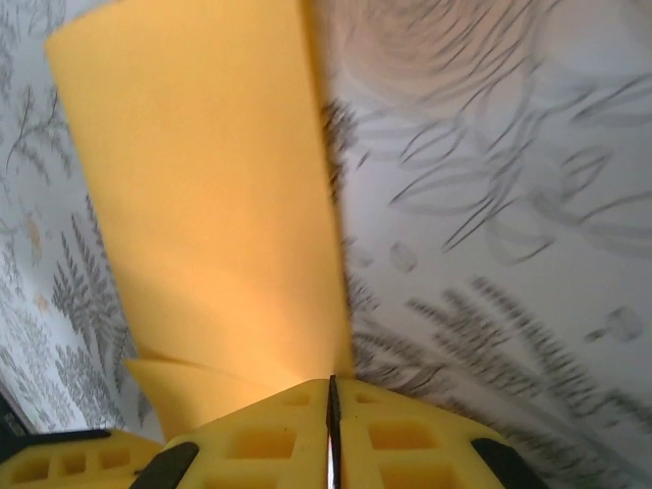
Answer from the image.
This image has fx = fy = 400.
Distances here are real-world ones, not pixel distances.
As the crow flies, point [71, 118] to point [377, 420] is 137 mm.
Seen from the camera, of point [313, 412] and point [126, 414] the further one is point [126, 414].
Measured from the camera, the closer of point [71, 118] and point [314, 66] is point [314, 66].
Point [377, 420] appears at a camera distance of 70 mm.
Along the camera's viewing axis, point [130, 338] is 156 mm out.
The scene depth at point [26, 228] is 197 mm.
